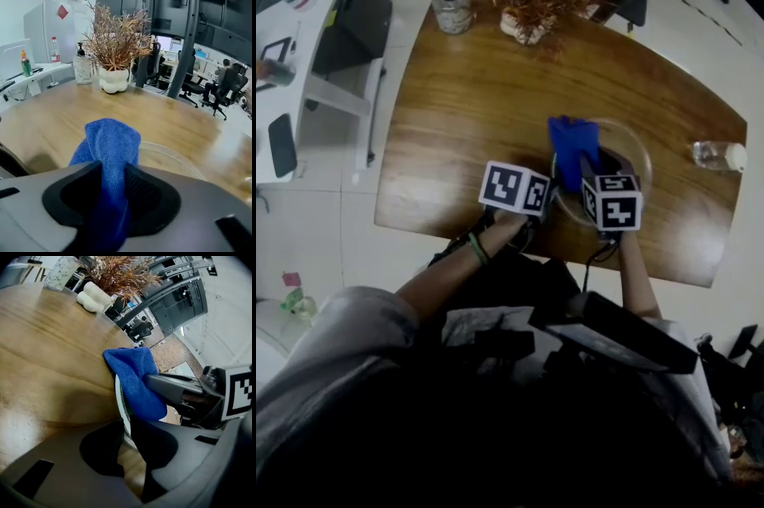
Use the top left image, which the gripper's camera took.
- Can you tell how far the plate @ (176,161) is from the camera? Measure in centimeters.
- 14.6 cm
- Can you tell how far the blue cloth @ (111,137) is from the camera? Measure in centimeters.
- 10.9 cm
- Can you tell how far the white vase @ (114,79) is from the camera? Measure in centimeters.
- 31.4 cm
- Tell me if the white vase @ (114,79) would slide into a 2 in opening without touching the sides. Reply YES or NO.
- NO
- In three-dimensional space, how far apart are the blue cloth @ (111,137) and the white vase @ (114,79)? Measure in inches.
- 9.8 in
